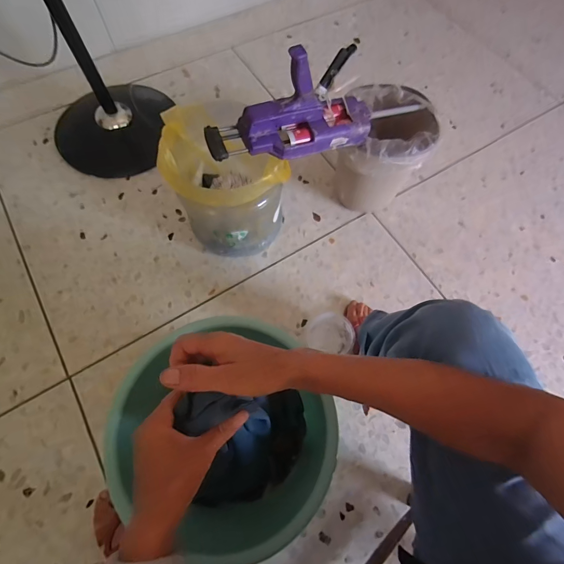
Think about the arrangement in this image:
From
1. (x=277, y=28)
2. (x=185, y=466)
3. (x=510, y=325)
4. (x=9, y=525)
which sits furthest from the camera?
(x=277, y=28)

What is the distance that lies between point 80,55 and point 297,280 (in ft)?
2.619

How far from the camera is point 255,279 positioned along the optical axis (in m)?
0.871

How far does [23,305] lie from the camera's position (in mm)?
840

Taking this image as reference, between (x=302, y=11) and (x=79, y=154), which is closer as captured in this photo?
(x=79, y=154)

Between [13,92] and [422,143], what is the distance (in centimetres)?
128.4

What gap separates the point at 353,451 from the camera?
0.707 meters

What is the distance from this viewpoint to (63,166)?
3.345ft

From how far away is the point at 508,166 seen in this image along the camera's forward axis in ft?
3.434

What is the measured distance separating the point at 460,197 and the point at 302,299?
612mm

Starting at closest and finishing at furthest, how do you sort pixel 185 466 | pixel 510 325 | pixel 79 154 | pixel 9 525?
pixel 185 466, pixel 9 525, pixel 510 325, pixel 79 154

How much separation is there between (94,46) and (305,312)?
1.196 metres

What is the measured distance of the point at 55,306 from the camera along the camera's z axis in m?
0.844

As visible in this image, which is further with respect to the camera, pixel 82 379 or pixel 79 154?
pixel 79 154

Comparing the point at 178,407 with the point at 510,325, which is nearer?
the point at 178,407

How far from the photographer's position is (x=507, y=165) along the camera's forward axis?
1048 millimetres

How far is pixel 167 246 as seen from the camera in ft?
2.997

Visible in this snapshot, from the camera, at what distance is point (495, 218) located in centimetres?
98.2

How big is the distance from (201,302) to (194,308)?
2.1 cm

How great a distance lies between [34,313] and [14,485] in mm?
381

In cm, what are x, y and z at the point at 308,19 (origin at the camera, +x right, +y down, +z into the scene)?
(11.0, -106.7, 134.8)

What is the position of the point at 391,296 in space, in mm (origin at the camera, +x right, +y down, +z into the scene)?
(295, 40, 864)

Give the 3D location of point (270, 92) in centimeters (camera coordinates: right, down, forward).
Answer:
(-3.9, -67.0, 117.3)
